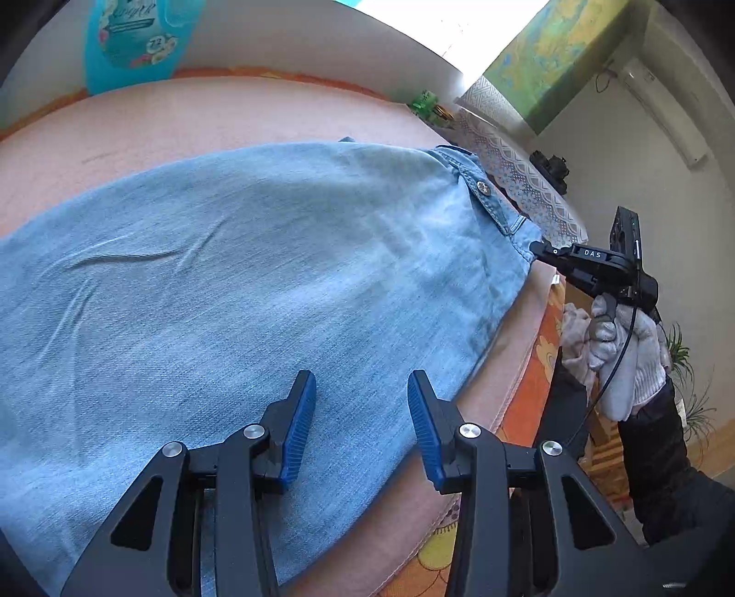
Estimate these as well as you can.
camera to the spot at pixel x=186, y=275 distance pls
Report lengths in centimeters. 10.9 cm or so.
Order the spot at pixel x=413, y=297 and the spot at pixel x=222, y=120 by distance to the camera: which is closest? Closer: the spot at pixel x=413, y=297
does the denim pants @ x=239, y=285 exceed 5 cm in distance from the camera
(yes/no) yes
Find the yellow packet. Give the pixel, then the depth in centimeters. There isn't a yellow packet in this view.
